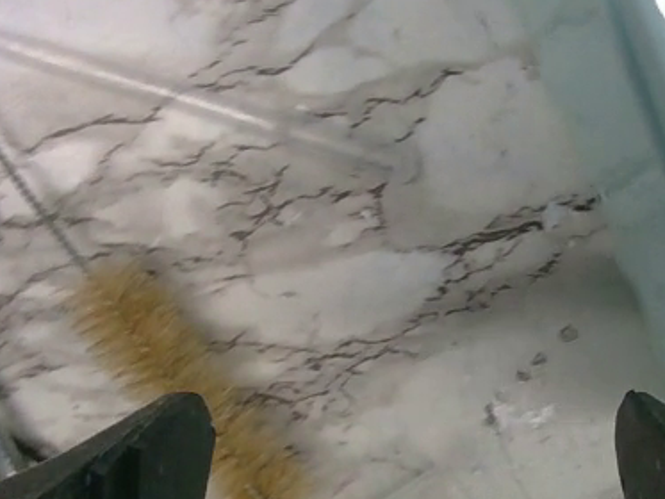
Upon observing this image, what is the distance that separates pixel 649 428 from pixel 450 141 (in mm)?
126

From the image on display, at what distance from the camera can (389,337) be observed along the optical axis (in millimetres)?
234

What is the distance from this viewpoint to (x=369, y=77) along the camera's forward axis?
0.226m

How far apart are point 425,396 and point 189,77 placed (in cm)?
11.5

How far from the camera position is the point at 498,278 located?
0.756 ft

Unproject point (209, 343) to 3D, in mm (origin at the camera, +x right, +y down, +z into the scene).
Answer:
(-36, 28, 234)

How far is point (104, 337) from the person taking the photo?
0.233m

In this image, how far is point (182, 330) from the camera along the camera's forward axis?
0.733 ft

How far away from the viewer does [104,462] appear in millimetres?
109

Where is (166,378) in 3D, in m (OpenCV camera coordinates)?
(-0.046, 0.037, 0.224)

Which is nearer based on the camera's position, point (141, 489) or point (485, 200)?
point (141, 489)

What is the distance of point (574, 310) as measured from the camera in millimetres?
231

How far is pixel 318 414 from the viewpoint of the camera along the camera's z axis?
237 mm

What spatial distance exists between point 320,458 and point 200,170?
9.4cm

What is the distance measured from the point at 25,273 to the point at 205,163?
61 mm

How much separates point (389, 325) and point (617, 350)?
0.237ft

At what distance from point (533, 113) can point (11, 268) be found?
15.7 centimetres

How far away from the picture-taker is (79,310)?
235 mm

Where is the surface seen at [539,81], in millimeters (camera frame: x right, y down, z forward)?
(60, -49, 224)

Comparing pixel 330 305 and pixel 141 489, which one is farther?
pixel 330 305
